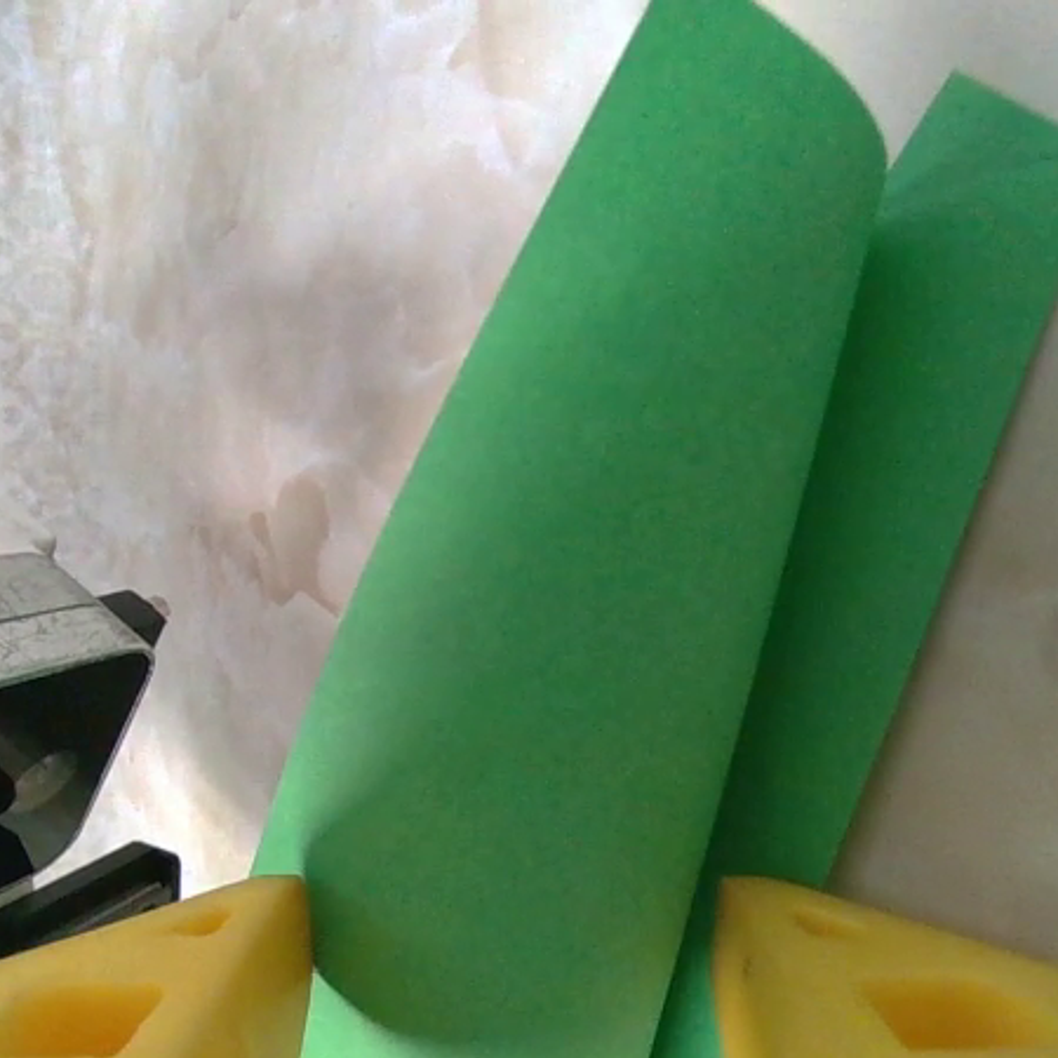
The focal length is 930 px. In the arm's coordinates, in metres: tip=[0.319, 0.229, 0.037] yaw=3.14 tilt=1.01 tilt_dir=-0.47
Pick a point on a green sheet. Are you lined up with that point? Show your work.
Green sheet: at (494, 817)
Where the gripper would land if lowered straight down: (514, 923)
Error right in the image: about 0.010 m, ignoring height (the point only appears left of the landing spot because of the viewpoint)
Error up in the image: about 0.015 m
Image right, in the arm's axes = (cos(yaw), sin(yaw)) = (cos(3.14), sin(3.14)) = (-1.000, 0.002)
Image up, in the arm's axes = (-sin(yaw), cos(yaw)) = (-0.002, -1.000)
Move = error right * image right + error up * image up = 0.010 * (-1.000, 0.002) + 0.015 * (-0.002, -1.000) = (-0.010, -0.015) m
New position = tip + move = (0.319, 0.229) + (-0.010, -0.015) = (0.309, 0.214) m
Distance to move = sqrt((-0.010)^2 + (-0.015)^2) = 0.018 m
Lined up (within 0.02 m)? 0.018 < 0.02, so yes
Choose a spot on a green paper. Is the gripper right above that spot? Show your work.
Green paper: at (990, 189)
Where the gripper would land if lowered straight down: (514, 923)
Error right in the image: about 0.034 m
Error up in the image: about 0.067 m
Image right, in the arm's axes = (cos(yaw), sin(yaw)) = (cos(3.14), sin(3.14)) = (-1.000, 0.002)
Image up, in the arm's axes = (-sin(yaw), cos(yaw)) = (-0.002, -1.000)
Move = error right * image right + error up * image up = 0.034 * (-1.000, 0.002) + 0.067 * (-0.002, -1.000) = (-0.034, -0.067) m
New position = tip + move = (0.319, 0.229) + (-0.034, -0.067) = (0.285, 0.162) m
Distance to move = sqrt((-0.034)^2 + (-0.067)^2) = 0.075 m
Lined up (within 0.02 m)? 0.075 >= 0.02, so no
